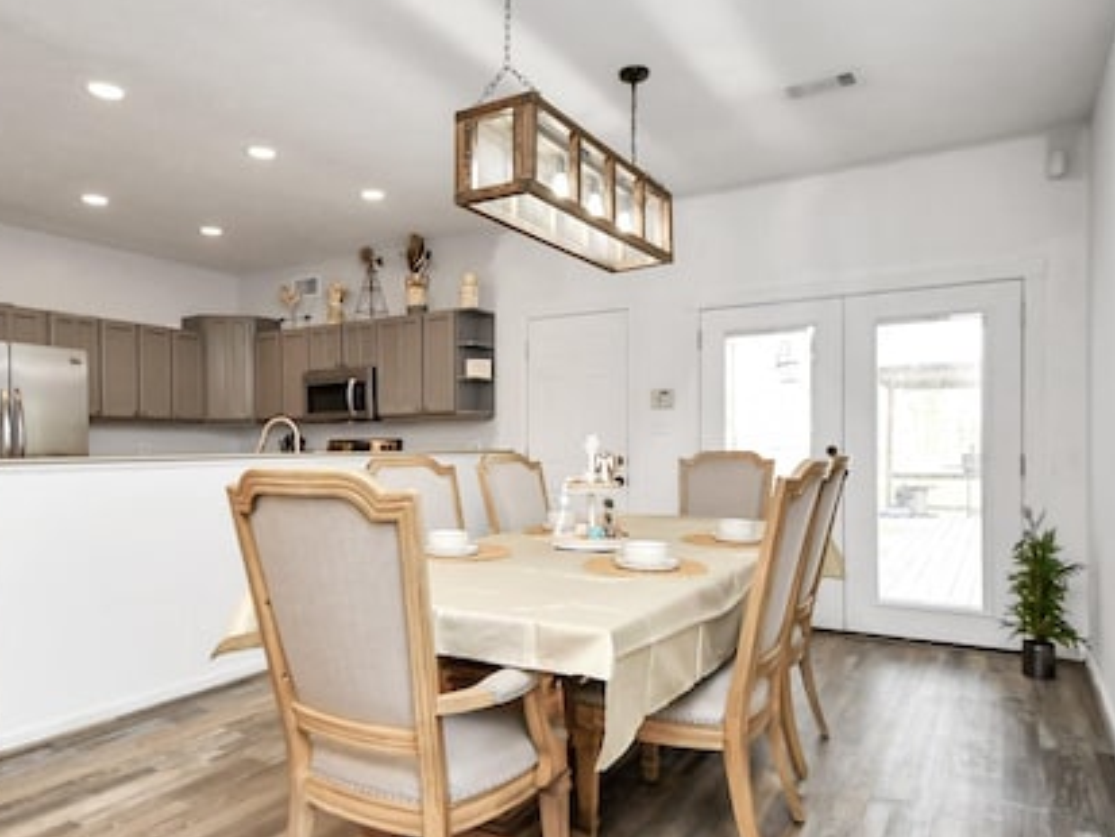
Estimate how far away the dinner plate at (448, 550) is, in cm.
251.1
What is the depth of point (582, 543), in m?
2.730
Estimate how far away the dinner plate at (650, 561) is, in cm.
226.0
